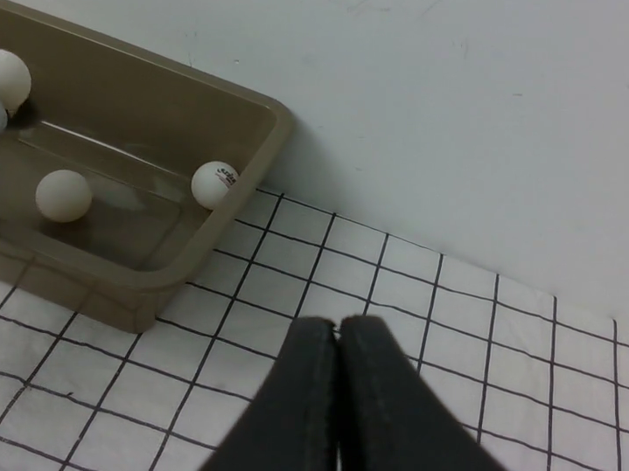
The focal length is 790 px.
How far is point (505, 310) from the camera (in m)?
0.63
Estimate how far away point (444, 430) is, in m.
0.08
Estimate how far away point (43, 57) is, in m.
0.66
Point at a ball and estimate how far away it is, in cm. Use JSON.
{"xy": [63, 194], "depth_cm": 59.8}
